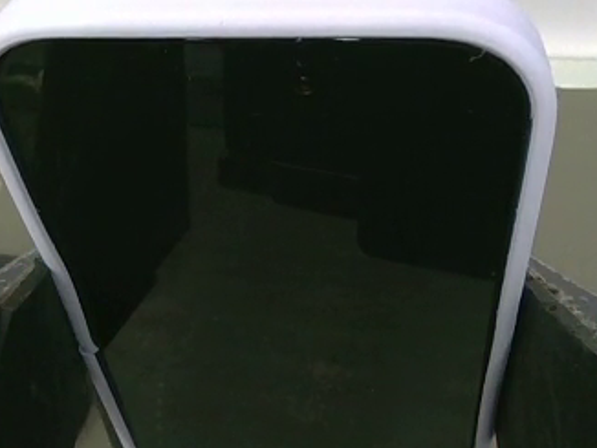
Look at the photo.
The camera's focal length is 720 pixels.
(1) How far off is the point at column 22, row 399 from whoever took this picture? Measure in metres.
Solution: around 0.102 metres
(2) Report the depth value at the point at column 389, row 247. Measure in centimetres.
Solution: around 10.1 centimetres
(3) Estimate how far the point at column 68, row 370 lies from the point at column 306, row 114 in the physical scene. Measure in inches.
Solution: around 2.5 inches
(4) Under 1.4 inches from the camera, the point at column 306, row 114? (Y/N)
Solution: N
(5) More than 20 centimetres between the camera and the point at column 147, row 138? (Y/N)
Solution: N
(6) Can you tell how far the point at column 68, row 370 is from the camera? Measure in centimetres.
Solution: around 12.1 centimetres
